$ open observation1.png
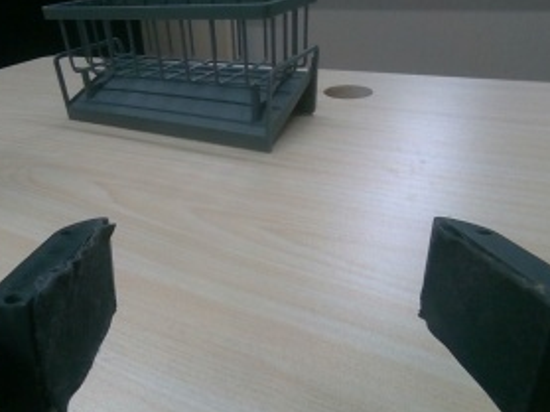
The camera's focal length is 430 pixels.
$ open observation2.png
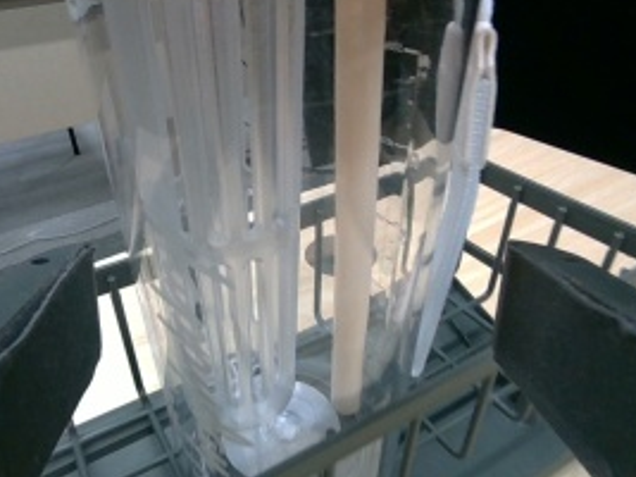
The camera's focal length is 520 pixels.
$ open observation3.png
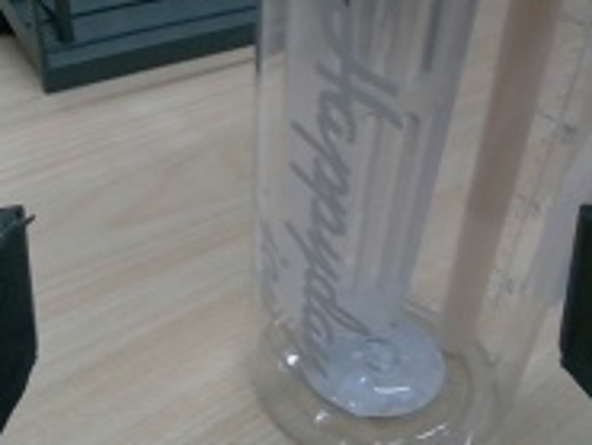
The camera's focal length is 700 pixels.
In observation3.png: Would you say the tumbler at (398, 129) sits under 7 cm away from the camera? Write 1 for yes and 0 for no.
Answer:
0
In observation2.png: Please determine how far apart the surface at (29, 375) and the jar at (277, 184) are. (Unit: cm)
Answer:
Roughly 5.3 cm.
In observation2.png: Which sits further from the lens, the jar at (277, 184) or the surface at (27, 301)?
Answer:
It would be the jar at (277, 184).
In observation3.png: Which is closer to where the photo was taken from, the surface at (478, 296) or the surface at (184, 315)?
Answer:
The surface at (478, 296) is nearer the lens.
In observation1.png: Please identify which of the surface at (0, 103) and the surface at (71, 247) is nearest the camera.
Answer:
Going with the surface at (71, 247).
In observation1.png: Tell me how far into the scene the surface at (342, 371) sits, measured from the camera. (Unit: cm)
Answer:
Its depth is about 17.1 cm.
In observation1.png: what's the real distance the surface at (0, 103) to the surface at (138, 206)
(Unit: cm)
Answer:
32.3 cm or so.
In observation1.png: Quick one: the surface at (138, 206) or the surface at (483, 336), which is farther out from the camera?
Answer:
My answer is the surface at (138, 206).
